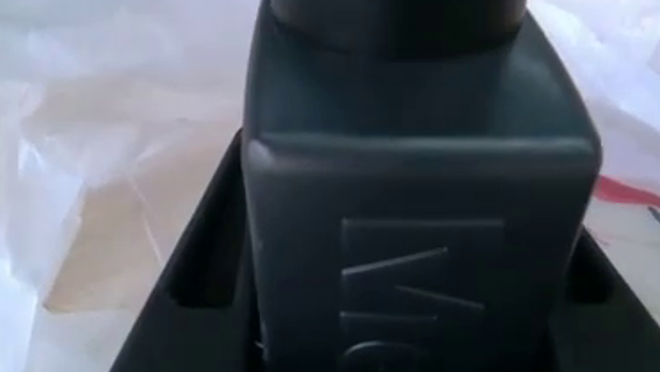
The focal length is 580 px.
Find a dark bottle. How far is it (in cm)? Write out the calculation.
Location: (424, 143)
Edges: (244, 128), (593, 128)
Size in the image = 593 - 244 = 349 px
Physical size ≈ 3.5 cm
Distance from the camera = focal length · physical size / size in the image = 580 · 3.5 / 349 = 5.8 cm
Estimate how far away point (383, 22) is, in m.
0.06
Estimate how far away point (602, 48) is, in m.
0.24
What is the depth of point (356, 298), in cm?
6.6
